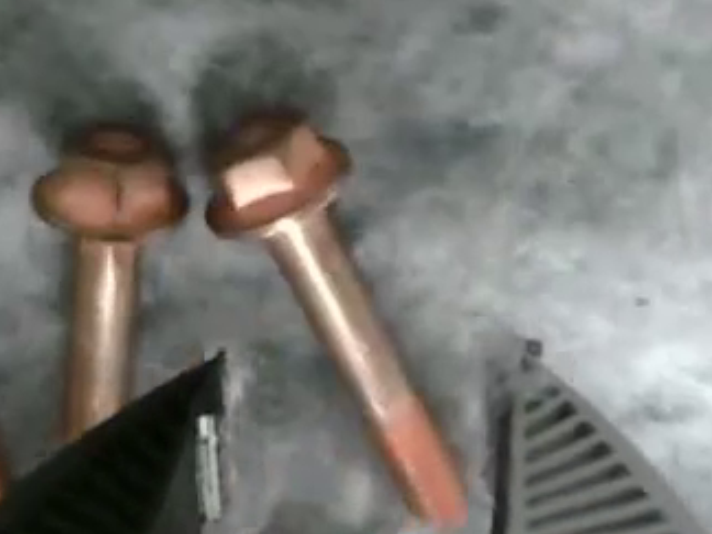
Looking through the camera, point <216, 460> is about 124mm away.
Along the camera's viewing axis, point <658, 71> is 132mm out.
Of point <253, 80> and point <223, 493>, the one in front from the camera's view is point <253, 80>.
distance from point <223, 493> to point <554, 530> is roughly 65mm
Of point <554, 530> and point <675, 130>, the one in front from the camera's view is point <554, 530>.
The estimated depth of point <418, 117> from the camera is 131mm.
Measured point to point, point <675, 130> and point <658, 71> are 9mm apart.
